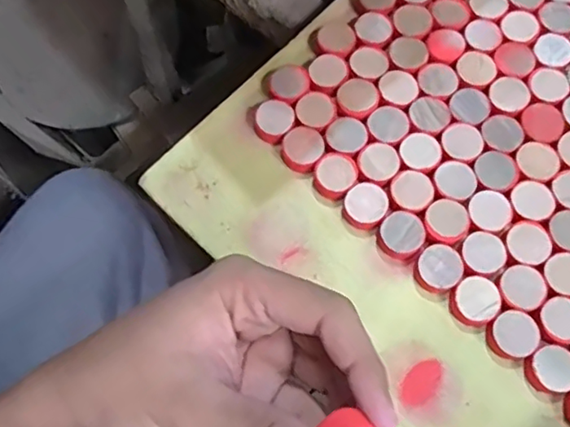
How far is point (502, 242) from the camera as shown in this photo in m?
0.29

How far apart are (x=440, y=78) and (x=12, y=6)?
91.8 centimetres

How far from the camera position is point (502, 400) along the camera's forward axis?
0.27m

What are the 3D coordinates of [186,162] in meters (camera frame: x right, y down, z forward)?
(-0.054, -0.028, 0.320)

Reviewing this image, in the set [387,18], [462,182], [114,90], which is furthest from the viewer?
[114,90]

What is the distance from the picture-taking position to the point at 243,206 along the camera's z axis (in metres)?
0.31

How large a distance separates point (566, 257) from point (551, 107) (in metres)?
0.08

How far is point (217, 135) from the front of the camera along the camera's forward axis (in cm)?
32.5

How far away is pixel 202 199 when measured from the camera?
1.027 feet

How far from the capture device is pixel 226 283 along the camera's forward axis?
0.22m

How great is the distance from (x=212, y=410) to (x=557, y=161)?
0.712 feet

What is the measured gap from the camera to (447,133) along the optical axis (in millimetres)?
309

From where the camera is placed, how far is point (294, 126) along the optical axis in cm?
31.3

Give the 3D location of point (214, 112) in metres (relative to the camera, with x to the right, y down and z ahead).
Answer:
(-0.040, -0.058, 0.332)

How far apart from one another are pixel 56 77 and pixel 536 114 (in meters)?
0.85

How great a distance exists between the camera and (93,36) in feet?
3.10

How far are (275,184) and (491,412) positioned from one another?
15.3cm

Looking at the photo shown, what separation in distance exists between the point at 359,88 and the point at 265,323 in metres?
0.16

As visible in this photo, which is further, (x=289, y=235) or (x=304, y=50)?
(x=304, y=50)

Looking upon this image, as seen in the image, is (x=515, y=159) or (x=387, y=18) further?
(x=387, y=18)

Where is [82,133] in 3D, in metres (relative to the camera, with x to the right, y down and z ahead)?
(-0.327, -0.130, 0.944)

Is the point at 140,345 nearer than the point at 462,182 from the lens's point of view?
Yes

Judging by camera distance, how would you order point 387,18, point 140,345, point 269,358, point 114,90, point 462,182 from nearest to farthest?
1. point 140,345
2. point 269,358
3. point 462,182
4. point 387,18
5. point 114,90
